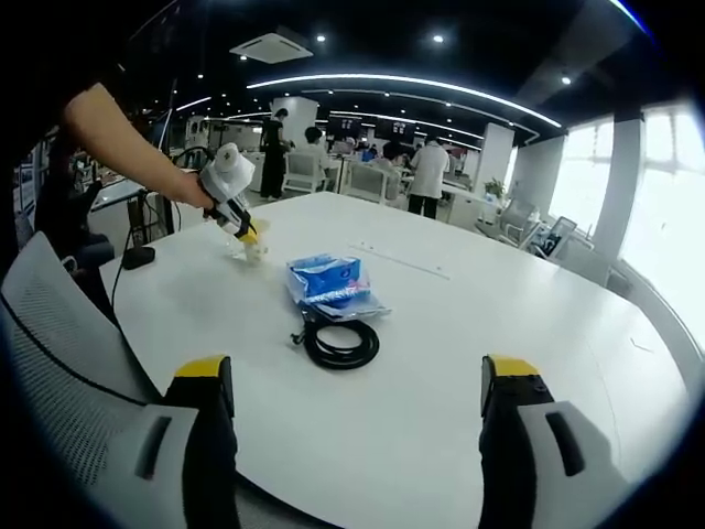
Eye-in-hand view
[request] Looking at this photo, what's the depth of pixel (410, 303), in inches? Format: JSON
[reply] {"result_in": 19}
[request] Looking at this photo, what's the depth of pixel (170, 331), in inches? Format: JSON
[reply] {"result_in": 10}
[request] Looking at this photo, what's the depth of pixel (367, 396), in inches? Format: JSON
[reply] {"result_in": 10}
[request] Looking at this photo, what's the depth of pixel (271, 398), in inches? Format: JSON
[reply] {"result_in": 9}
